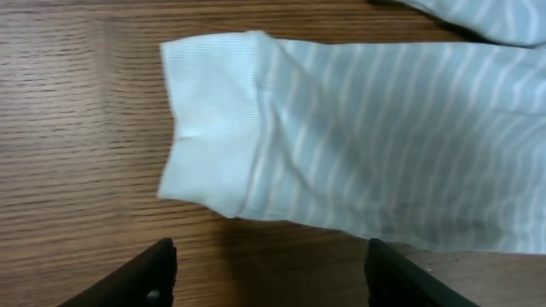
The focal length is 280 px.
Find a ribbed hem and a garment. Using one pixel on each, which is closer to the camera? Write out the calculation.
Ribbed hem: pixel (209, 60), depth ≈ 10.2 cm
Garment: pixel (370, 140), depth ≈ 13.3 cm
Compare the depths: 10.2 < 13.3
Closer: ribbed hem
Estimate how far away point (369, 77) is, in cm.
12.8
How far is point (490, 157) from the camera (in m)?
0.147
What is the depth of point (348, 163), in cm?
13.3
